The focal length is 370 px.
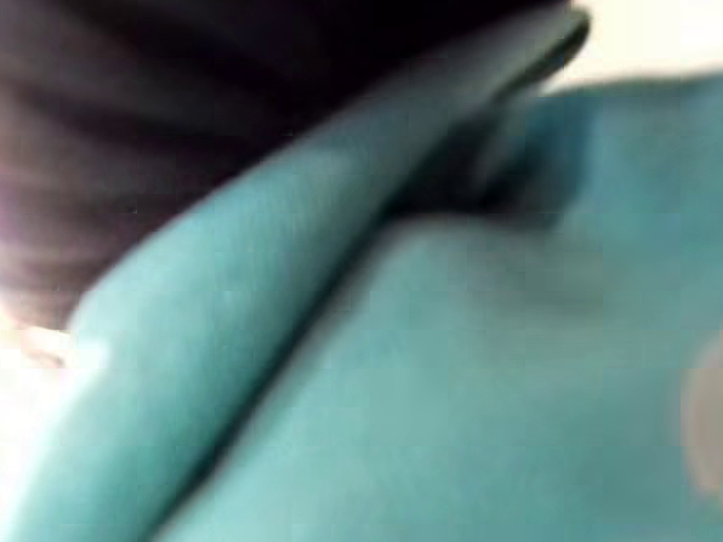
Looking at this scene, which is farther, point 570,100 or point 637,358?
point 570,100

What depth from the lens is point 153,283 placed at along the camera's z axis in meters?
0.047

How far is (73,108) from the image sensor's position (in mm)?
46

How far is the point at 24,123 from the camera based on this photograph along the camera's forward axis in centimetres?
4.6

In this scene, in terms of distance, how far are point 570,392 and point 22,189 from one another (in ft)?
0.251

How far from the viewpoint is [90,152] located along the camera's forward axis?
5.0 centimetres

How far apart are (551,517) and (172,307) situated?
46mm

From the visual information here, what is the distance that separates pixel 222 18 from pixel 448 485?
57 millimetres

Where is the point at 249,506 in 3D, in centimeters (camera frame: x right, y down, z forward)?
(-1.2, 2.6, 3.9)

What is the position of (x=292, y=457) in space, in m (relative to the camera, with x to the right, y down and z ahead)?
(-0.008, 0.021, 0.040)

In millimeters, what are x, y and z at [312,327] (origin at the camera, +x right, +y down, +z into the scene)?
(-6, 7, 47)

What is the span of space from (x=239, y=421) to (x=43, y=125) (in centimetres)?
4.5

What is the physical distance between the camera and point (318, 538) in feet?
0.111

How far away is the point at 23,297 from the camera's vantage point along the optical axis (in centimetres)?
7.0

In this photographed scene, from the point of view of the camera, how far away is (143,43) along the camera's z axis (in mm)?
44

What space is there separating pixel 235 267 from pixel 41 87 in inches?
1.25

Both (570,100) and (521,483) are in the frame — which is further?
(570,100)

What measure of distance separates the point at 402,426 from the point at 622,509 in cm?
2.1

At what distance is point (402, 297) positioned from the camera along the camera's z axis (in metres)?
0.046

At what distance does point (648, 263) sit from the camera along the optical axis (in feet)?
0.162
